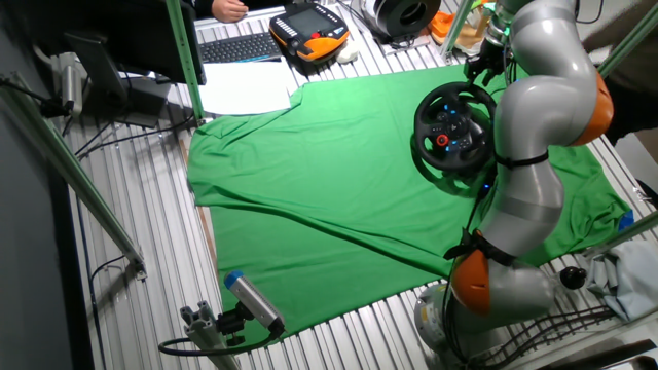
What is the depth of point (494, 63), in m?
1.313
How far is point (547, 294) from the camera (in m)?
0.986
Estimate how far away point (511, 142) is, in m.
0.908
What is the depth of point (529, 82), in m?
0.898
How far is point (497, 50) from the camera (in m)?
1.249
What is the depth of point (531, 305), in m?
0.962
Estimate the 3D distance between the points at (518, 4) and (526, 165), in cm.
45.7
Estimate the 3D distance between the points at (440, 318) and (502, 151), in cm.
47.5
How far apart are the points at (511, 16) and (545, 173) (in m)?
0.466
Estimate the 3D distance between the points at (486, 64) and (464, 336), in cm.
73.4
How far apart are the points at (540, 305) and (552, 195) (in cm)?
23.7
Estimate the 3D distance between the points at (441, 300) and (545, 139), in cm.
49.2
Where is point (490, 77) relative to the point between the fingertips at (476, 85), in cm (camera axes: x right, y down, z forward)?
3.4, -1.9, -2.5
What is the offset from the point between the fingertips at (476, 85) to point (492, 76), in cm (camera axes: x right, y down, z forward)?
3.7, -2.0, -3.4
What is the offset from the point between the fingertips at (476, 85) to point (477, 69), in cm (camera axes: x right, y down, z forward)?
-1.7, -3.3, -6.4
